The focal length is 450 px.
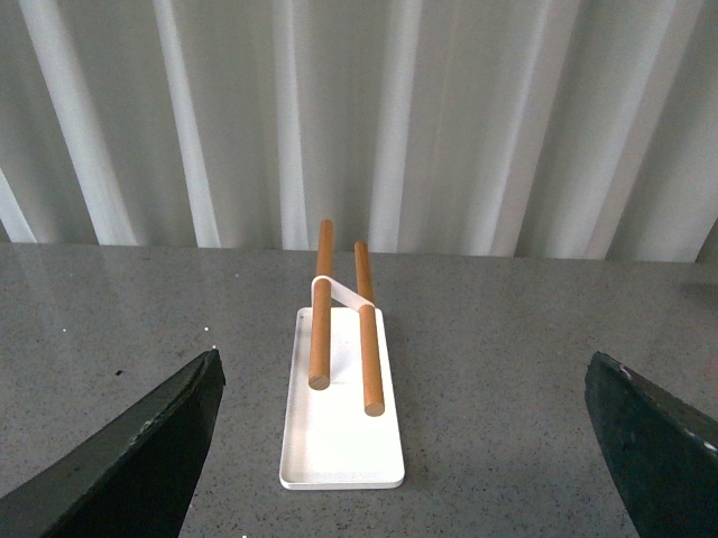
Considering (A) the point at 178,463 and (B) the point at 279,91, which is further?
(B) the point at 279,91

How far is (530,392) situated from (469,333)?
11.0cm

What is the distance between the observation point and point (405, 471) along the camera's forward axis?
1.279 feet

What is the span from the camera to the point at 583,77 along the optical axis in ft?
2.028

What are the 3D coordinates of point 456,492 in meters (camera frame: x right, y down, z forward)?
(0.081, 0.182, 0.374)

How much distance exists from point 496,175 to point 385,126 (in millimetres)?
185

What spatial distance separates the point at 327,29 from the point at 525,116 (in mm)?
287

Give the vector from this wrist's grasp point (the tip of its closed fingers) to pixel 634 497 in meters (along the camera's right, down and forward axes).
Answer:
(0.044, 0.021, -0.016)

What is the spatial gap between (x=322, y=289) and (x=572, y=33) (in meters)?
0.492

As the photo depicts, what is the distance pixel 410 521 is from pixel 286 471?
111 mm

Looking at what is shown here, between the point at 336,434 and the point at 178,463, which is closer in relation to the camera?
the point at 178,463

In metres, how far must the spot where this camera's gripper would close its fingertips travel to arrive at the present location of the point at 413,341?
0.453

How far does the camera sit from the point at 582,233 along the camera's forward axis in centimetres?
72.9

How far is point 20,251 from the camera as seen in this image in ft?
2.336

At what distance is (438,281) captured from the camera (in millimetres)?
673

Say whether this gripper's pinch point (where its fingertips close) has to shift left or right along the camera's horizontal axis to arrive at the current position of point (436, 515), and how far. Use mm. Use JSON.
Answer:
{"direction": "right", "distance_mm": 54}

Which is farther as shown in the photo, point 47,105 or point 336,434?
point 47,105

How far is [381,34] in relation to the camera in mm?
568

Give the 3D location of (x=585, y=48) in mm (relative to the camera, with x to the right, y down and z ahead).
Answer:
(303, -305, 595)

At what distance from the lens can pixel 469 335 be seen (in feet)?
1.847

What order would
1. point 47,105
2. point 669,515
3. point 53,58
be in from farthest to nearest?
point 47,105 → point 53,58 → point 669,515

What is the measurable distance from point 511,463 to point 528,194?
440mm

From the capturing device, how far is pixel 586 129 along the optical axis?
652mm

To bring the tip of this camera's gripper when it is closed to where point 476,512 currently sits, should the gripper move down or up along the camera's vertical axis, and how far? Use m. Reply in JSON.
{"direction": "down", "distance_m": 0.170}

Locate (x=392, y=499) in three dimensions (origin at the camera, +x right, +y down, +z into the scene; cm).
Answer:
(2.7, 18.4, 36.7)

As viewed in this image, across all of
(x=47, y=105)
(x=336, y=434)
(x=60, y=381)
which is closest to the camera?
(x=336, y=434)

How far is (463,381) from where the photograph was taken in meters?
0.491
